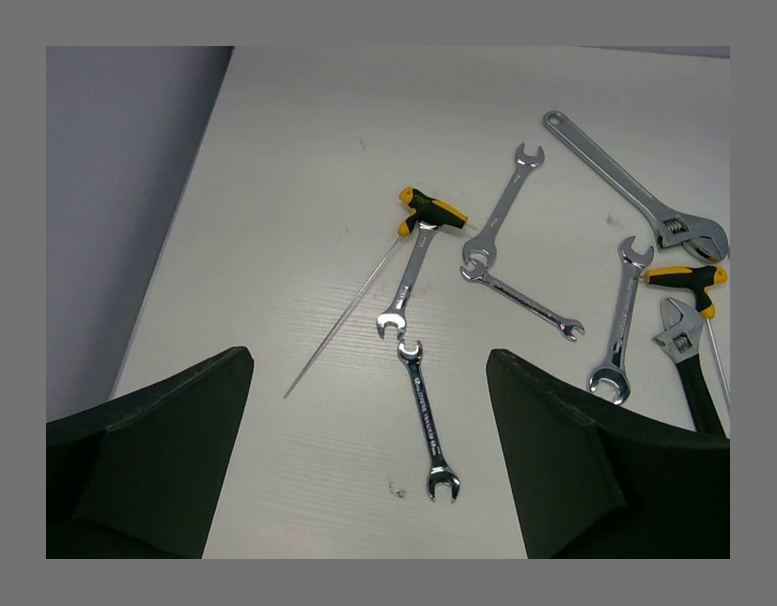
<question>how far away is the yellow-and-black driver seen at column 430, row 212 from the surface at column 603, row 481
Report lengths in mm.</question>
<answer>385 millimeters.</answer>
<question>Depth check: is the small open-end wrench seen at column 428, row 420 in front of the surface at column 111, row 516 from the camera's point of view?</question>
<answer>No.</answer>
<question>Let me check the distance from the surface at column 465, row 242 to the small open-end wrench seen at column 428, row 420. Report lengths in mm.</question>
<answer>188 millimeters.</answer>
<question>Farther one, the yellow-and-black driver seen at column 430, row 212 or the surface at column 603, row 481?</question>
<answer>The yellow-and-black driver seen at column 430, row 212.</answer>
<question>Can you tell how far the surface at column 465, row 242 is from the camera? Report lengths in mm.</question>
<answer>440 millimeters.</answer>
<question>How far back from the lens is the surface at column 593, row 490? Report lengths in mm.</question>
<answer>75 millimeters.</answer>
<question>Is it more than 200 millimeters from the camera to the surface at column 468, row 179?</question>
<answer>Yes.</answer>
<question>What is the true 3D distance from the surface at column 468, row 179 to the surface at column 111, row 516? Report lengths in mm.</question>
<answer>456 millimeters.</answer>
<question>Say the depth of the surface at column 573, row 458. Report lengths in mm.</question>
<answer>84 millimeters.</answer>
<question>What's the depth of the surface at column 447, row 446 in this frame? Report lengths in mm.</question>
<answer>374 millimeters.</answer>
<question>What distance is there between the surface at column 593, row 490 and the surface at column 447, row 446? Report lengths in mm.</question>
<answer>312 millimeters.</answer>
